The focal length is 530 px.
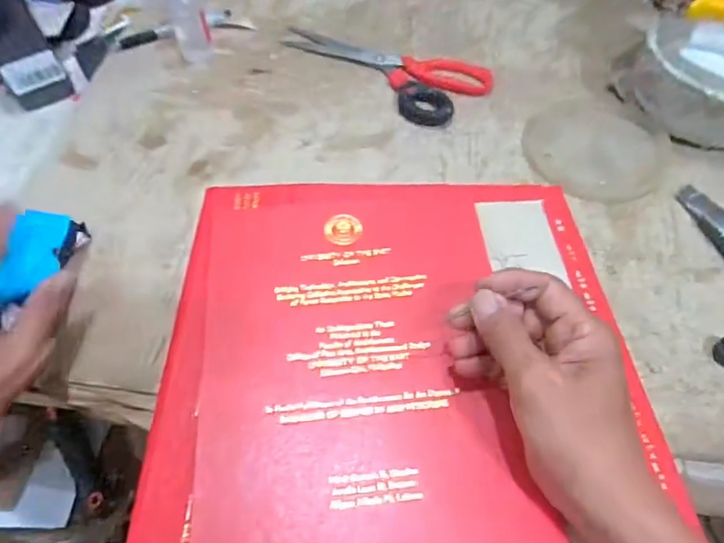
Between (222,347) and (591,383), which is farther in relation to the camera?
(222,347)

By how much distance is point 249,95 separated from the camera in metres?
0.534

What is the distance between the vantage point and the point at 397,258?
16.02 inches

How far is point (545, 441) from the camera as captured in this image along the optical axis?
0.276 m

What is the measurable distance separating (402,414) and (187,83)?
410 millimetres

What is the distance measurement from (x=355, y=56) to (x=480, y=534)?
1.513 ft

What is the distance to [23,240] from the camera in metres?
0.423

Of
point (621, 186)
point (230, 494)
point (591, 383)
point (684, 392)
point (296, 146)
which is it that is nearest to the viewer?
point (591, 383)

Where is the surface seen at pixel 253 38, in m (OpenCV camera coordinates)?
(-0.120, -0.257, 0.585)

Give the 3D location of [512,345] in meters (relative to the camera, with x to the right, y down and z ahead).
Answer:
(0.084, 0.041, 0.296)

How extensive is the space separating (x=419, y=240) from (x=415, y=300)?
2.11 inches

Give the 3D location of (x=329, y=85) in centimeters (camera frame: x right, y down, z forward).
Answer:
(-3.3, -18.9, 53.8)

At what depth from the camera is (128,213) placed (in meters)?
0.459

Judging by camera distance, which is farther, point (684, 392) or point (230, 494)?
point (684, 392)

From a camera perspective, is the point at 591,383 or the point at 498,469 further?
the point at 498,469

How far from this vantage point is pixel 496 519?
0.311 meters

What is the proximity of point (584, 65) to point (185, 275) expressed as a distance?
442 millimetres

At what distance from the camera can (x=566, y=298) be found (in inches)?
12.36

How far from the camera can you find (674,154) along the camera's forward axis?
0.468 metres

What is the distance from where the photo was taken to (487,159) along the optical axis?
0.478m

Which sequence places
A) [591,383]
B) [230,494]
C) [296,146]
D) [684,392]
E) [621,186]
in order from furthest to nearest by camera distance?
[296,146] > [621,186] > [684,392] > [230,494] > [591,383]

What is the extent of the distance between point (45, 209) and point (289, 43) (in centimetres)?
30.0

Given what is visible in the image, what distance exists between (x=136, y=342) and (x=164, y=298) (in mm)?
39
